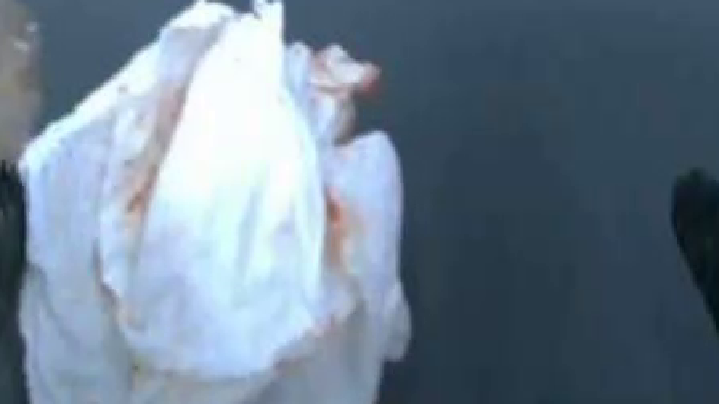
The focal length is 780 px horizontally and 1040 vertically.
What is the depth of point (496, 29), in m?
0.185
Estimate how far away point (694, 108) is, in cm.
18.5
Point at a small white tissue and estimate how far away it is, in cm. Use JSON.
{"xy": [214, 292], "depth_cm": 10.4}
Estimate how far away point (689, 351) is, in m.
0.149
